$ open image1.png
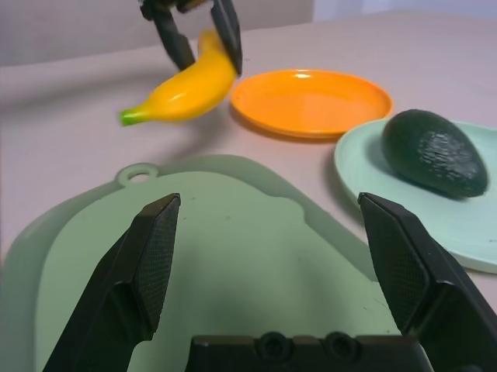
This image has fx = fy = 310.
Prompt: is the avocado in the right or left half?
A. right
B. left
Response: A

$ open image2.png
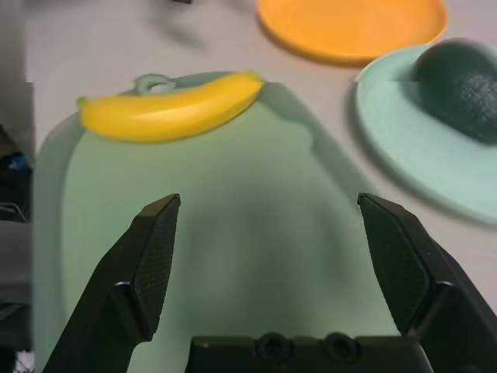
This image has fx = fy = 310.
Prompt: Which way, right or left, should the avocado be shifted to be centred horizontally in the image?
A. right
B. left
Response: B

